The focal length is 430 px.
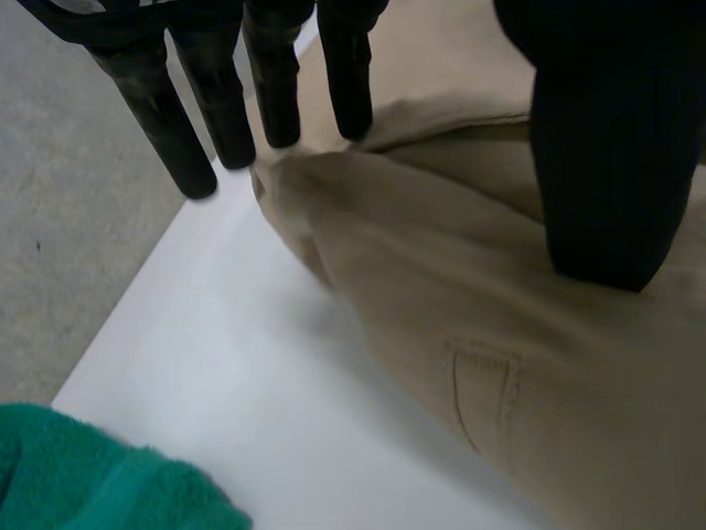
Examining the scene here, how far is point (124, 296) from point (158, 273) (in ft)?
0.285

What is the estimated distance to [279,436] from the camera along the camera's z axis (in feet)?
0.630

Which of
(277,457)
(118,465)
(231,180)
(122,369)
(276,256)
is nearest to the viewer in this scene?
(277,457)

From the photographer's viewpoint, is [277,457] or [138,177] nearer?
[277,457]

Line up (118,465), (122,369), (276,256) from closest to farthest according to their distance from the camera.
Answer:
(118,465) < (276,256) < (122,369)

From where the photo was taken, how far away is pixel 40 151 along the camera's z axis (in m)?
0.454

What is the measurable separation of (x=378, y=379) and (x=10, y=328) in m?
0.466

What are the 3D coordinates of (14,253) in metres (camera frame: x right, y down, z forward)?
(-0.355, -0.016, 0.449)

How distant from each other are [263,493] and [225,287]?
16.7 cm

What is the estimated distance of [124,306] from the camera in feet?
1.593

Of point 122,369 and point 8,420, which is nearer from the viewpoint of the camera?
point 8,420

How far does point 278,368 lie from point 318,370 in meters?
0.030

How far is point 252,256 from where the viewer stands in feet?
1.026

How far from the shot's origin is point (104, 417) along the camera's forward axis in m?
0.342

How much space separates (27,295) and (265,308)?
0.356 m

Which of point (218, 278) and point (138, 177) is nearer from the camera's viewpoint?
point (218, 278)

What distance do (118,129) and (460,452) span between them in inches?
20.53

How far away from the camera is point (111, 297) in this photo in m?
0.509

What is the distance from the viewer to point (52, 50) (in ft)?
1.484

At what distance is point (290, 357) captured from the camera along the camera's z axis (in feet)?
0.716

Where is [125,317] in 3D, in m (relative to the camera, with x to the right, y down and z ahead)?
(-0.242, 0.052, 0.456)

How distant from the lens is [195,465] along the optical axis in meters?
0.222

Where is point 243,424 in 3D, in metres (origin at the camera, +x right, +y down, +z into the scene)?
(-0.055, 0.077, 0.215)
